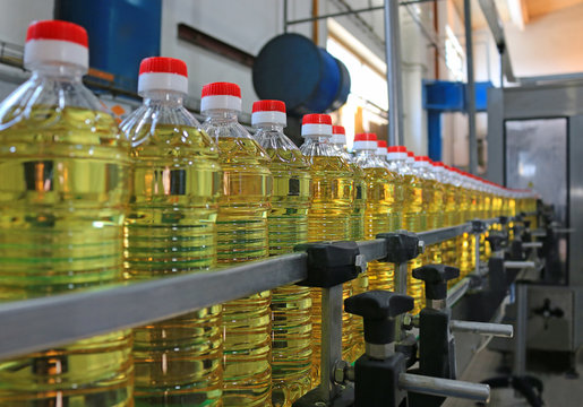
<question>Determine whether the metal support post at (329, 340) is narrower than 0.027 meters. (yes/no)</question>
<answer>Yes.</answer>
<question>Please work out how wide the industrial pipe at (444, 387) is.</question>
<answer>Approx. 0.014 meters.</answer>
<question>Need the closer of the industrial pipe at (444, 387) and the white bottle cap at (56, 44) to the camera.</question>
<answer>The white bottle cap.</answer>
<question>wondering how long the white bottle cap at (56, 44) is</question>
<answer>Approx. 0.038 meters.</answer>
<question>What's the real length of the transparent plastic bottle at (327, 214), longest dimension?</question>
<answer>Approx. 0.281 meters.</answer>
